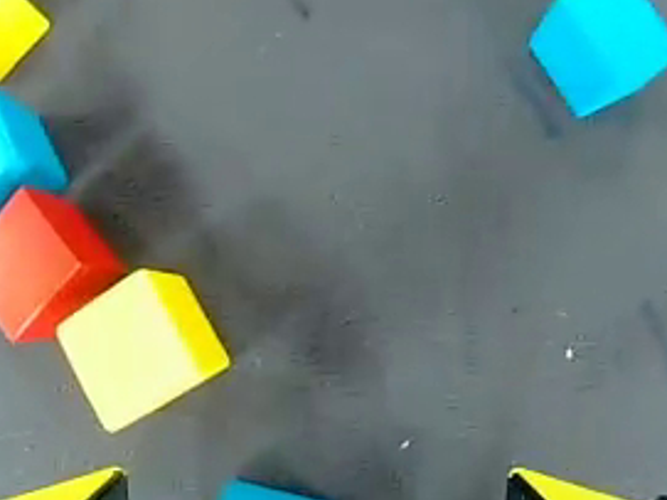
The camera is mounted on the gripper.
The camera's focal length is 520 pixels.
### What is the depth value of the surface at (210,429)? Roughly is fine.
Around 14 centimeters

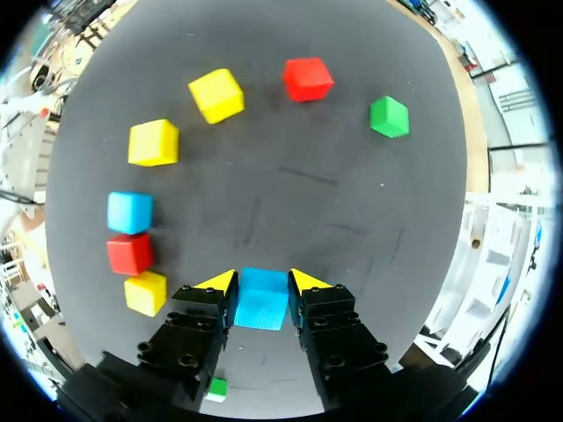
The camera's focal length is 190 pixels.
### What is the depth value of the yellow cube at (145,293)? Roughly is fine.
Around 12 centimeters

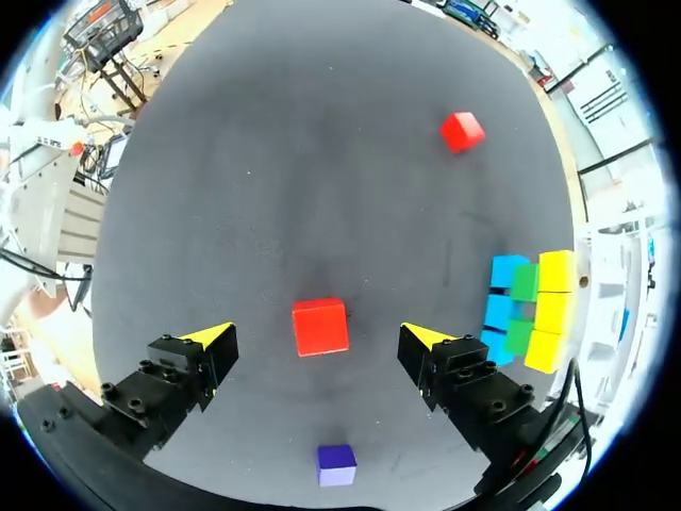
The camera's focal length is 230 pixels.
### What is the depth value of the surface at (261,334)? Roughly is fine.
Around 15 centimeters

